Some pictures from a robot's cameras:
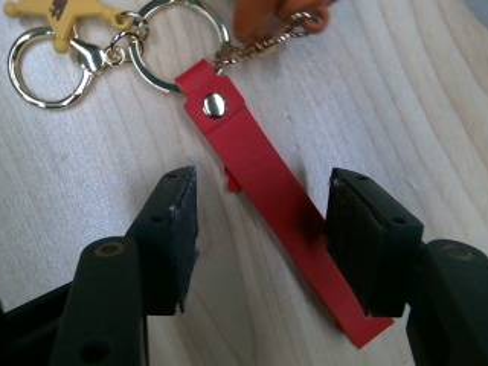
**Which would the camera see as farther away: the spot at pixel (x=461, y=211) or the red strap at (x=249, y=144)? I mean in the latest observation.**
I think the spot at pixel (x=461, y=211).

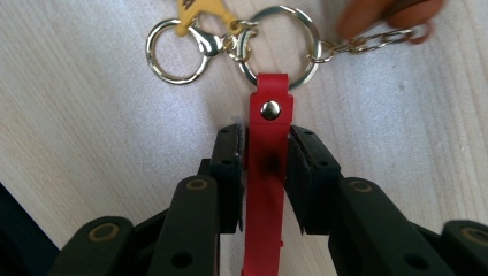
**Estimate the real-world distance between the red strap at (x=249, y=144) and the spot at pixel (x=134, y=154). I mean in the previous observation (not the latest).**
Just about 3.7 cm.

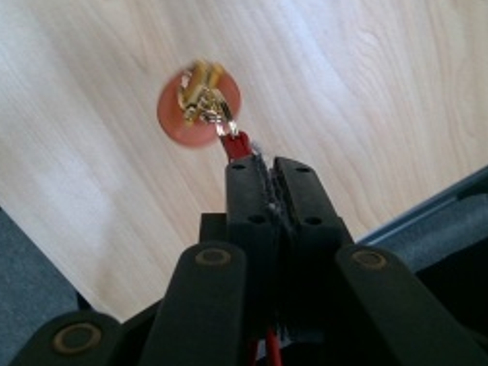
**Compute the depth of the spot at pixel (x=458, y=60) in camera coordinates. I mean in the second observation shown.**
It's 9.7 cm away.

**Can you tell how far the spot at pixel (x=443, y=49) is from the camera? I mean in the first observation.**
11.9 cm, roughly.

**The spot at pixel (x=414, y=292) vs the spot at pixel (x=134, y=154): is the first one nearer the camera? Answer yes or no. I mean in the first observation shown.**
Yes

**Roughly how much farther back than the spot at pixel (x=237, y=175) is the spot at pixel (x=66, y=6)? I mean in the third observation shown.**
The spot at pixel (x=66, y=6) is farther by 13.5 cm.

